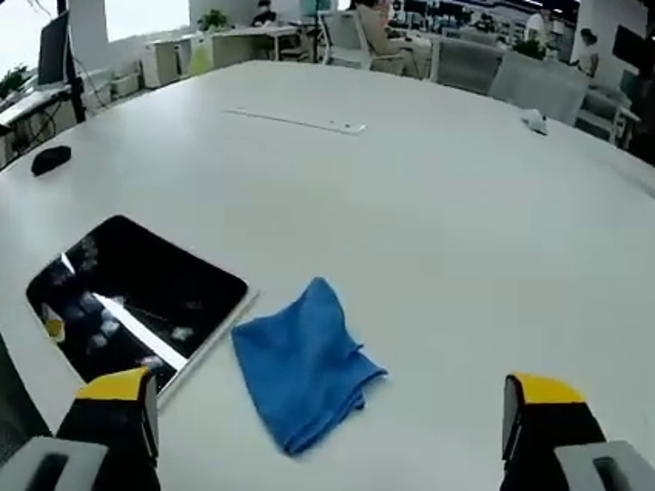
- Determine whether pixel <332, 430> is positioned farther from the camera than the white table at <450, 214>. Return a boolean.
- False
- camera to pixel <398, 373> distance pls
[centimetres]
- That's 22.0 centimetres.
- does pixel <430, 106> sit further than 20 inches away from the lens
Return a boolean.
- True
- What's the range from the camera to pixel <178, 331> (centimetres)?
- It's about 23.0 centimetres away.
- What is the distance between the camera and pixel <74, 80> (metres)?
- I'd estimate 0.744 metres.
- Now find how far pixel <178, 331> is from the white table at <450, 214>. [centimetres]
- ~32.6 centimetres
